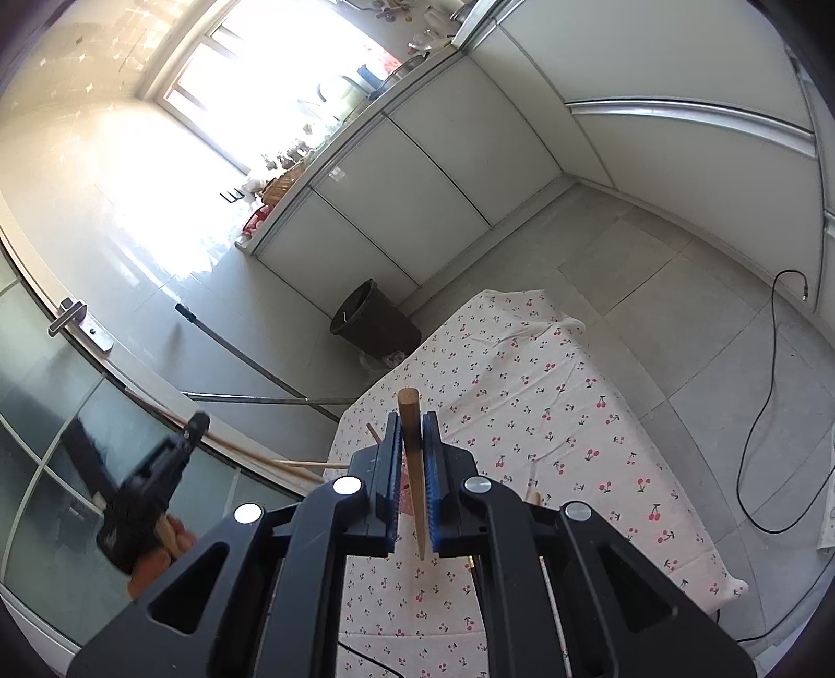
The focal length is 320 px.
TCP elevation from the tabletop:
27 cm.
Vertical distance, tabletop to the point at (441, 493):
29 cm.
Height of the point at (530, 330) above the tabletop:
0 cm.
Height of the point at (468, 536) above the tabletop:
29 cm.
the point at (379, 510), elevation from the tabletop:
30 cm.
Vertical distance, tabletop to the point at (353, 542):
31 cm.
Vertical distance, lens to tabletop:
35 cm.
